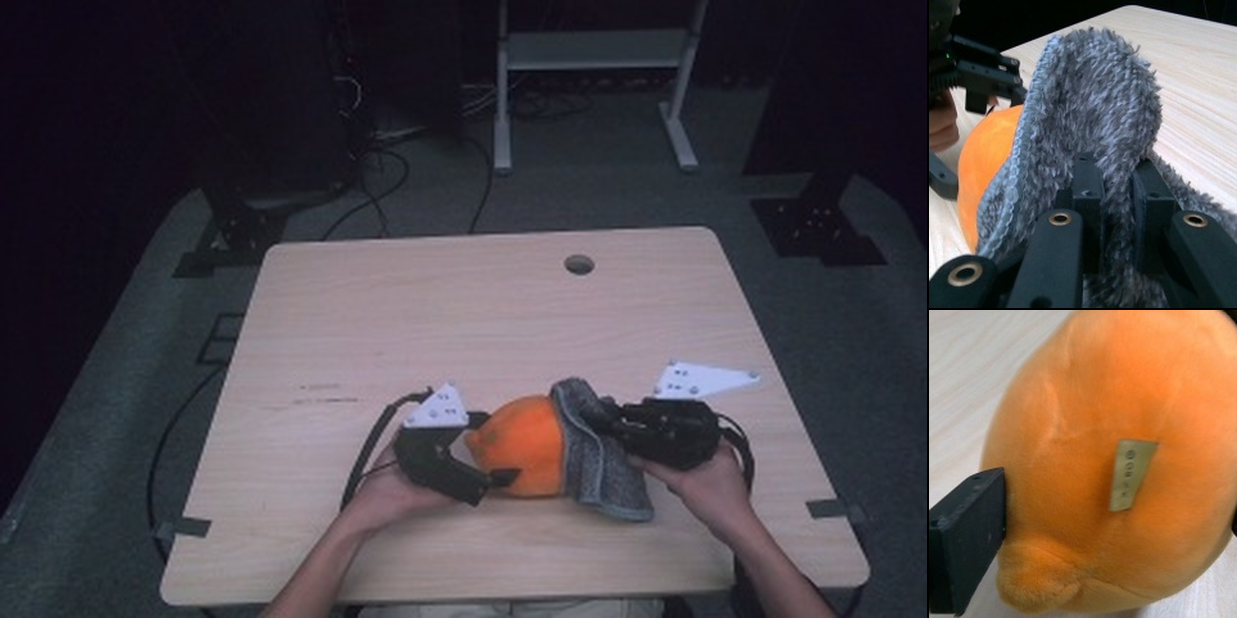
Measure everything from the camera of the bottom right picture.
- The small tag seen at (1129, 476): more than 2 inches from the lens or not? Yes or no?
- yes
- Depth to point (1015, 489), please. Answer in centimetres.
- The depth is 8.8 centimetres.
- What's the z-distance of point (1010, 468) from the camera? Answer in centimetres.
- It's 8.9 centimetres away.
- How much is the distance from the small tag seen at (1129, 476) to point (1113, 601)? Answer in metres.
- Around 0.042 metres.
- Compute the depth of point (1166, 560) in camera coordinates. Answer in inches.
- The depth is 3.1 inches.
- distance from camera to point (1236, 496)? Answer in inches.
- Around 3.4 inches.
